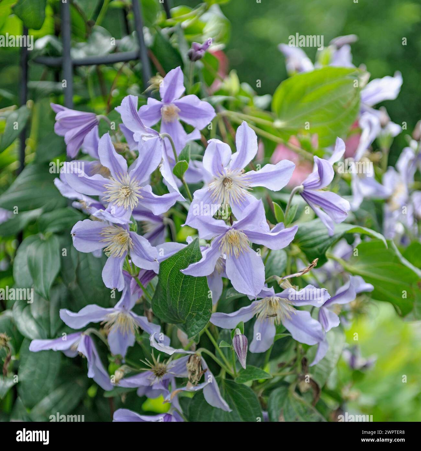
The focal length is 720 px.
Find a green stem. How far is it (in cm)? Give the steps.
Location: (217, 348)
Edge pixels: (206, 329), (232, 373)
Span in pixels = sqrt((232 - 206)^2 + (373 - 329)^2) = 51 px
True span ≈ 3.6 cm
Distance = focal length * true span / span in pixels = 720 * 3.6 / 51 = 50.8 cm
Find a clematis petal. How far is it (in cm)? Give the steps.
Location: (271, 237)
Edge pixels: (245, 234), (293, 237)
Span in pixels = sqrt((293 - 245)^2 + (237 - 234)^2) = 48 px
True span ≈ 3.0 cm
Distance = focal length * true span / span in pixels = 720 * 3.0 / 48 = 45.0 cm
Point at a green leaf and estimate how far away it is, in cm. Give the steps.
Location: (183, 292)
Edge pixels: (179, 250), (189, 338)
Span in pixels = sqrt((189 - 179)^2 + (338 - 250)^2) = 89 px
True span ≈ 5.8 cm
Distance = focal length * true span / span in pixels = 720 * 5.8 / 89 = 46.9 cm
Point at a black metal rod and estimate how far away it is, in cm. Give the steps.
Location: (23, 102)
Edge pixels: (21, 171), (24, 26)
Span in pixels = sqrt((24 - 21)^2 + (171 - 26)^2) = 145 px
True span ≈ 12.0 cm
Distance = focal length * true span / span in pixels = 720 * 12.0 / 145 = 59.6 cm
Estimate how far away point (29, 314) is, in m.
0.55
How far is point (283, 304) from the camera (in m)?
0.50
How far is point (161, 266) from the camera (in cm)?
47.1
